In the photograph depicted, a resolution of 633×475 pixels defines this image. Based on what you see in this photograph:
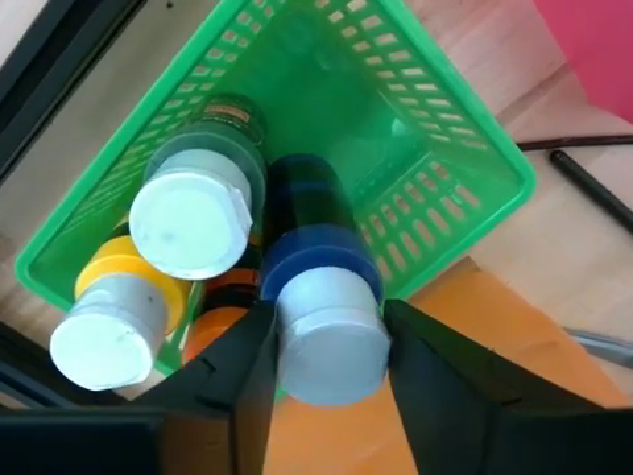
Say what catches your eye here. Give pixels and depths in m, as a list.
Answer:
- white cap (321,321): 0.090 m
- green basket (464,164): 0.172 m

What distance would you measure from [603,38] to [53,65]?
19.3 cm

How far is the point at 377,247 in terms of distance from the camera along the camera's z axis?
187mm

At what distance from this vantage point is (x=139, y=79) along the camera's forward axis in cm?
17.2

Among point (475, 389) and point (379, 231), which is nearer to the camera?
point (475, 389)

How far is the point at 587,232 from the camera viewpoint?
8.85 inches

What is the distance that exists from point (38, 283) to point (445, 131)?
158 millimetres

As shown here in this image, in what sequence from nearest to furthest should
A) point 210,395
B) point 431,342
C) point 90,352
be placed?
1. point 210,395
2. point 431,342
3. point 90,352

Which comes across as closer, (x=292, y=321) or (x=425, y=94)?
(x=292, y=321)

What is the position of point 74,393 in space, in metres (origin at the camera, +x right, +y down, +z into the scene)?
(-0.132, 0.085, 0.223)

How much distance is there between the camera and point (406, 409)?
9.0 centimetres

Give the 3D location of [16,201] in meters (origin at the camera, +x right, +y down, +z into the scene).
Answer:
(-0.139, -0.017, 0.189)

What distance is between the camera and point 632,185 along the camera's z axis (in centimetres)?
21.5

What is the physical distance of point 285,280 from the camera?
11.0cm

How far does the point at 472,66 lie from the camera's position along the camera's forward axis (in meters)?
0.184

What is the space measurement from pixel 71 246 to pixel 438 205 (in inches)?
5.72

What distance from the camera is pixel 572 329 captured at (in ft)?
0.827

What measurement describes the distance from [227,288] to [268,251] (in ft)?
0.152
